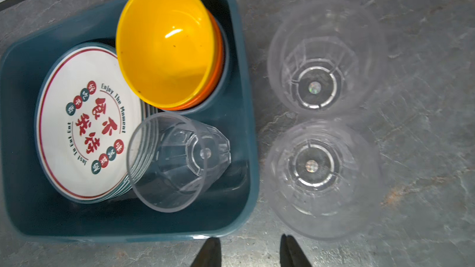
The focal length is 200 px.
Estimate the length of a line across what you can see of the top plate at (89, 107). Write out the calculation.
Real size ≈ 19.9 cm
Edge pixels: (66, 195), (107, 45)
Size in the image = √((107 - 66)² + (195 - 45)²) = 156 px
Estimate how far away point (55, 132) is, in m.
0.30
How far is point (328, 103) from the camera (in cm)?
22.9
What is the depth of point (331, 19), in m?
0.23
